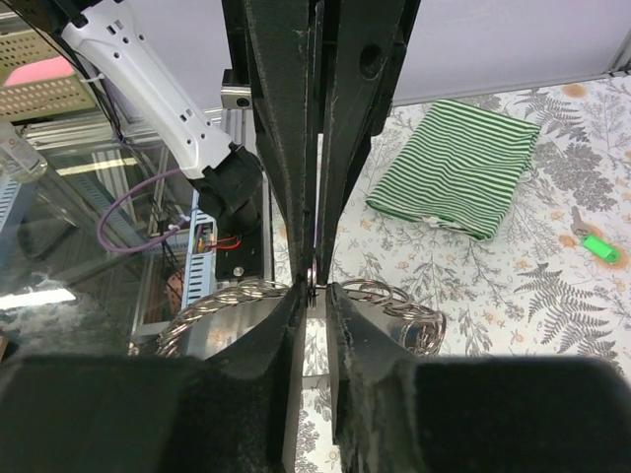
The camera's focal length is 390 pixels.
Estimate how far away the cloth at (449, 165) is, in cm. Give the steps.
Actual size ≈ 19.0 cm
Endpoints: (400, 150), (516, 186)
Apparent size = √((516 - 400)² + (186 - 150)²) = 121 px
Distance = focal length · actual size / apparent size = 390 · 19.0 / 121 = 61.2 cm
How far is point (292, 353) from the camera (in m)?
0.08
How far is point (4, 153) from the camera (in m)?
0.65
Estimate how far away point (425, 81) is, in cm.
77.1
